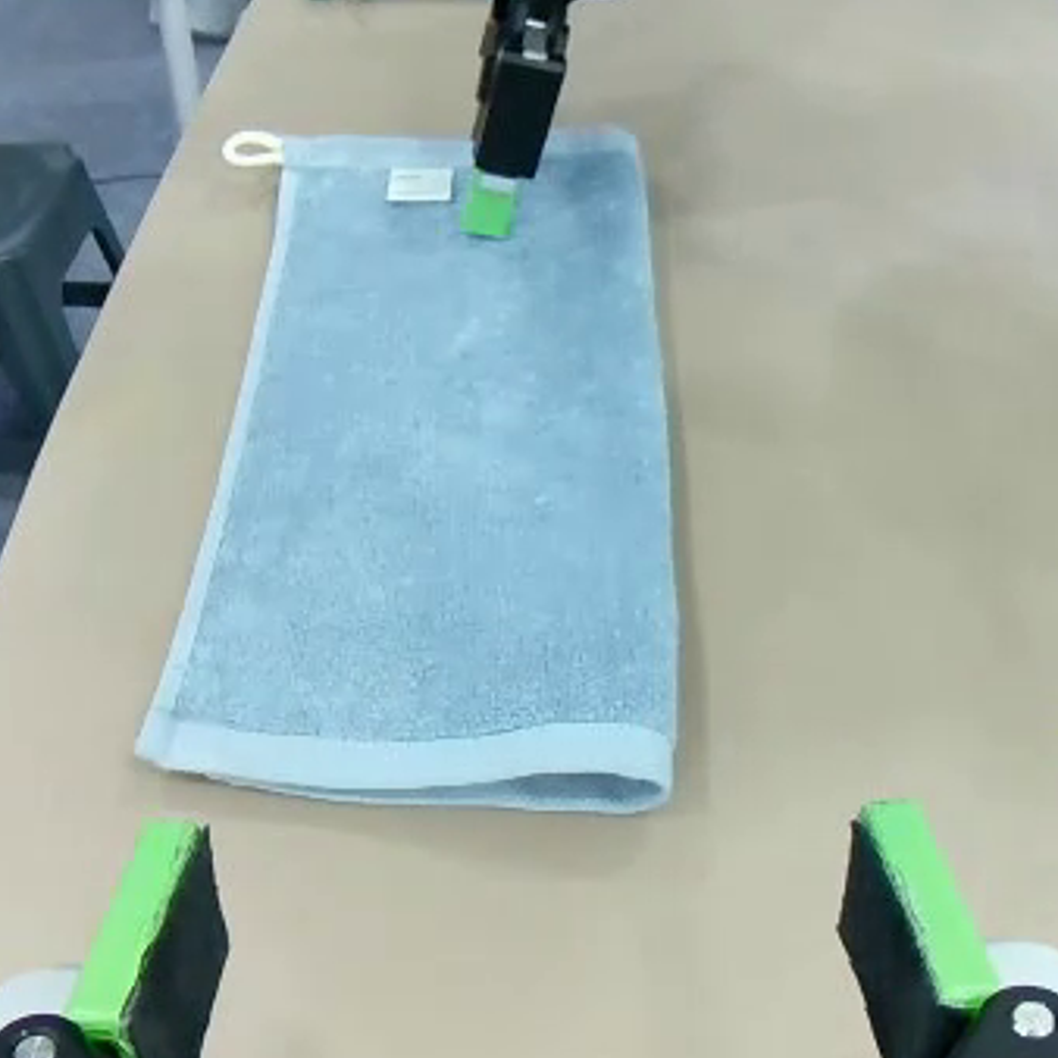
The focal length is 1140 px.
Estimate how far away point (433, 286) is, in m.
0.511
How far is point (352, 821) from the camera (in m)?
0.361
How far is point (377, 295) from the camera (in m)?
0.506
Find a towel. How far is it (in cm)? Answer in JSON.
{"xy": [427, 618], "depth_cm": 40.6}
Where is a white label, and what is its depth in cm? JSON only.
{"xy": [414, 183], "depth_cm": 55.7}
